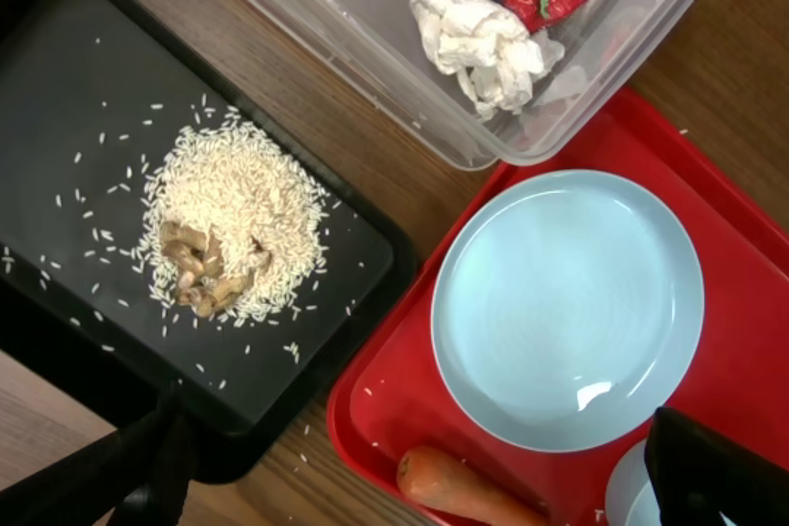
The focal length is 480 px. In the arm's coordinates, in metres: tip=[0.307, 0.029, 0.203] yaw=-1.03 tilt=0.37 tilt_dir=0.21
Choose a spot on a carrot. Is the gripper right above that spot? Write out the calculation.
Carrot: pixel (437, 481)
Spot straight below the gripper: (376, 282)
Gap right in the picture ≈ 0.036 m
Gap up in the picture ≈ -0.121 m
Picture right, in the arm's axes = (cos(yaw), sin(yaw)) = (cos(-1.03), sin(-1.03)) = (0.515, -0.857)
Picture up, in the arm's axes = (-sin(yaw), cos(yaw)) = (0.857, 0.515)
Move = gap right × picture right + gap up × picture up = 0.036 × (0.515, -0.857) + (-0.121) × (0.857, 0.515) = (-0.085, -0.093) m
Goal = tip + move = (0.307, 0.029) + (-0.085, -0.093) = (0.222, -0.064) m
Distance to move = √((-0.085)² + (-0.093)²) = 0.126 m
Lined up (within 0.02 m)? 0.126 ≥ 0.02, so no
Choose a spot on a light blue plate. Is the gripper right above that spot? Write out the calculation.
Light blue plate: pixel (570, 297)
Spot straight below the gripper: (376, 282)
Gap right in the picture ≈ 0.131 m
Gap up in the picture ≈ -0.011 m
Picture right, in the arm's axes = (cos(yaw), sin(yaw)) = (cos(-1.03), sin(-1.03)) = (0.515, -0.857)
Picture up, in the arm's axes = (-sin(yaw), cos(yaw)) = (0.857, 0.515)
Move = gap right × picture right + gap up × picture up = 0.131 × (0.515, -0.857) + (-0.011) × (0.857, 0.515) = (0.058, -0.118) m
Goal = tip + move = (0.307, 0.029) + (0.058, -0.118) = (0.365, -0.089) m
Distance to move = √(0.058² + (-0.118)²) = 0.131 m
Lined up (within 0.02 m)? 0.131 ≥ 0.02, so no
